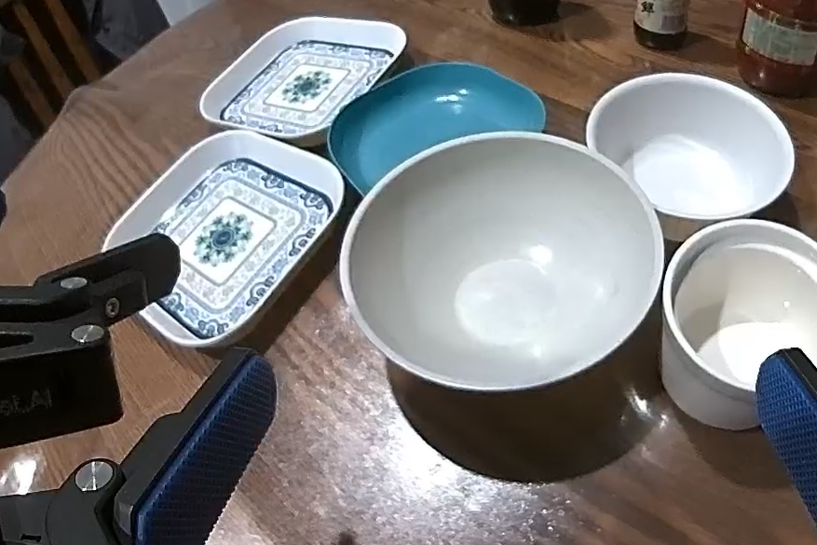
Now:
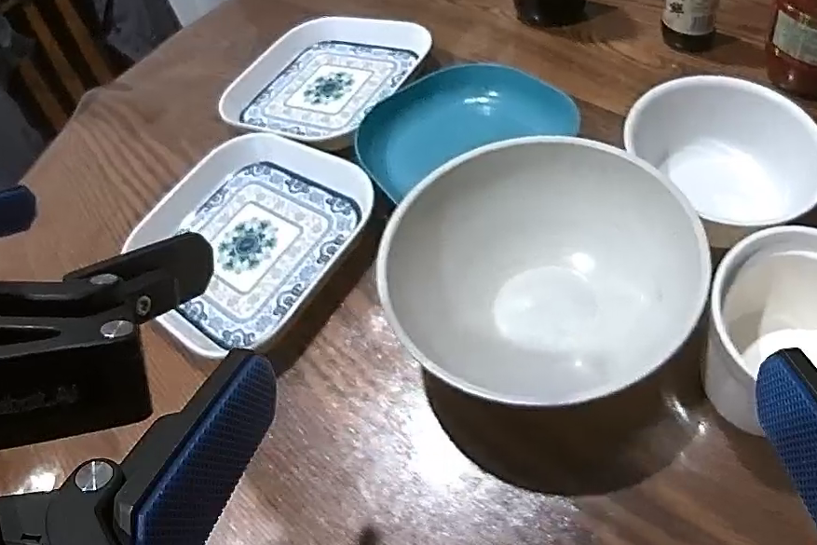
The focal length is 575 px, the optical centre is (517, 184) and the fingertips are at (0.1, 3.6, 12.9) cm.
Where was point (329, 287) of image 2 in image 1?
[300, 279]
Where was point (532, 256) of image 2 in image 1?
[492, 249]
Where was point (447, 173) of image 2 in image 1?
[409, 169]
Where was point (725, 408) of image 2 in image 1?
[682, 400]
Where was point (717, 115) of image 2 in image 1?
[681, 112]
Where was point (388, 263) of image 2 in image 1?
[351, 256]
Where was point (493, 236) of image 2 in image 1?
[454, 230]
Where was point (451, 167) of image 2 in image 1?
[413, 162]
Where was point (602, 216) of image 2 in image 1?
[561, 210]
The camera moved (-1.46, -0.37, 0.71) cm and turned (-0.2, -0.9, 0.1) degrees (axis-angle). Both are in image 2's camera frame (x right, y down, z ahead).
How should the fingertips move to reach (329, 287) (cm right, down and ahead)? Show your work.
In image 1: (300, 279)
Lens distortion: too large to triangulate
Depth by eye: about 30.4 cm
Right of the camera: about -10.4 cm
Down from the camera: about 5.7 cm
Offset = (right, down, depth) - fingertips = (-10.4, 5.7, 30.4) - (0.1, 3.6, 12.9) = (-10.5, 2.1, 17.5) cm
Between the fingers? no
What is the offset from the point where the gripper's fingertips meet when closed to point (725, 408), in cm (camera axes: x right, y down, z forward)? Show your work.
In image 1: (682, 400)
Lens distortion: too large to triangulate
Depth by eye: about 22.5 cm
Right of the camera: about 9.0 cm
Down from the camera: about 9.7 cm
Offset = (right, down, depth) - fingertips = (9.0, 9.7, 22.5) - (0.1, 3.6, 12.9) = (8.9, 6.1, 9.6) cm
Between the fingers? no
